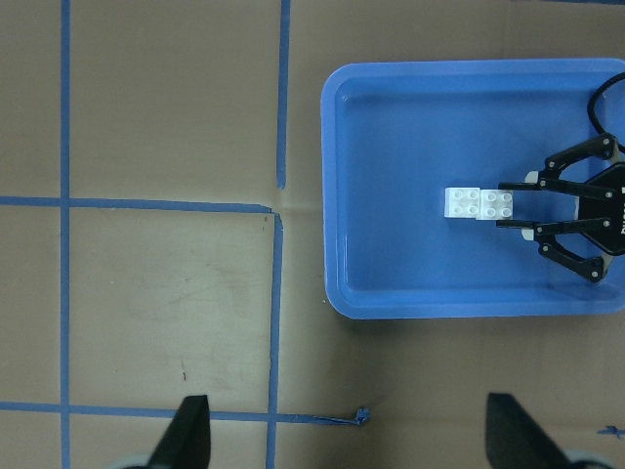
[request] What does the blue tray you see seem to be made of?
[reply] It seems to be made of smooth, rigid plastic.
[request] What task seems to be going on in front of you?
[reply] A black robot gripper seems to be picking up or placing small white blocks in a blue tray.
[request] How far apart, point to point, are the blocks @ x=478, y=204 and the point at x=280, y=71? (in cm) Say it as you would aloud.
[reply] twenty-six centimetres
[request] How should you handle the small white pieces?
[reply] Pinch gently by opposite sides.
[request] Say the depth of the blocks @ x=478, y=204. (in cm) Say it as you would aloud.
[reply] forty-eight centimetres
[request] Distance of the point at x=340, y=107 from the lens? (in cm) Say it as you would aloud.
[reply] forty-nine centimetres
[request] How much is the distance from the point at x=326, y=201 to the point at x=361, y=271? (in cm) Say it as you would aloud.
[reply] nine centimetres
